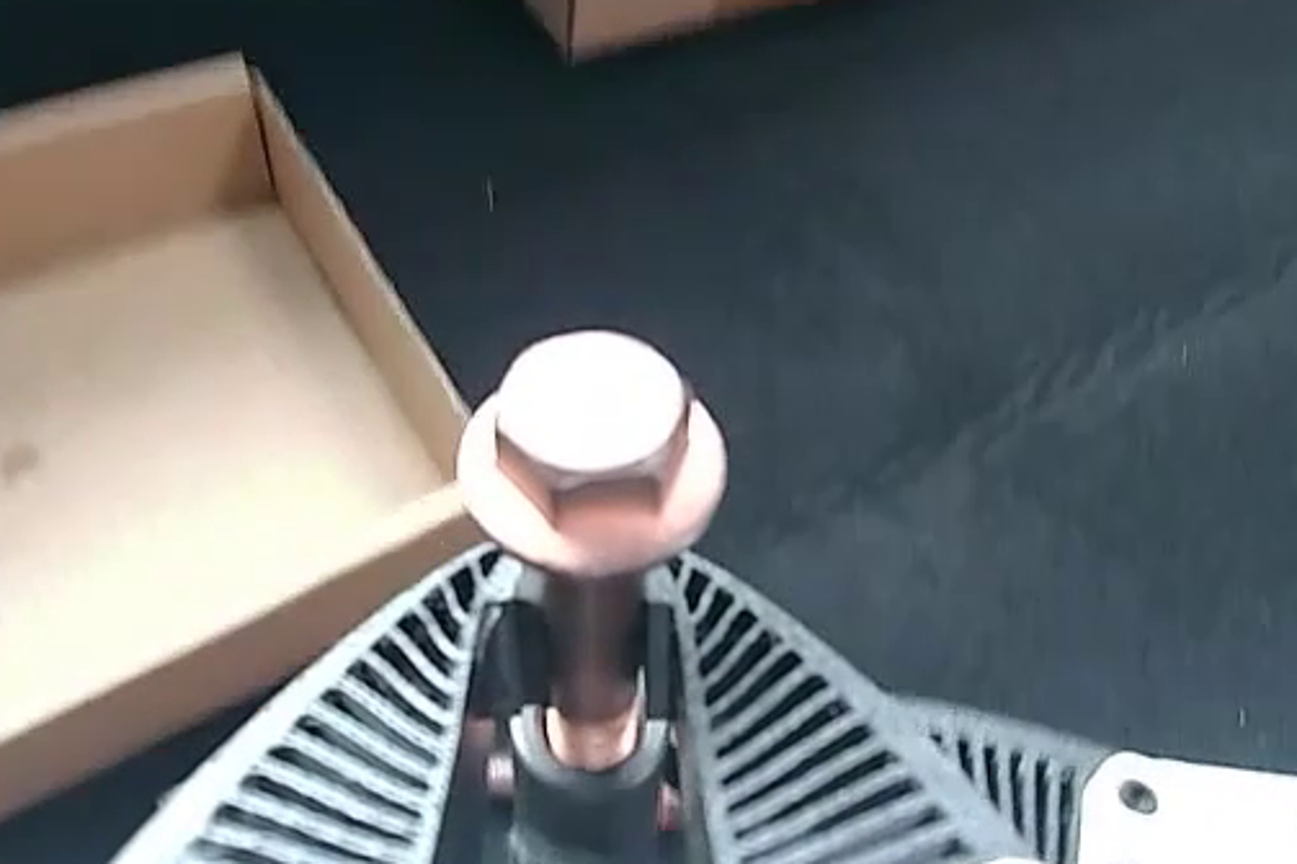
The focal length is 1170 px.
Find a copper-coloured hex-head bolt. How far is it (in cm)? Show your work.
Position in the image: (591, 468)
Endpoints: (507, 548), (679, 376)
Apparent size = √((679 − 507)² + (548 − 376)²) = 243 px
True size ≈ 1.9 cm
Depth = focal length × true size ÷ apparent size = 1170 × 1.9 ÷ 243 = 9.1 cm
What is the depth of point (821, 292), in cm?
36.5
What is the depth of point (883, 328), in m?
0.362
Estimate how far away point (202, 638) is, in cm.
23.6
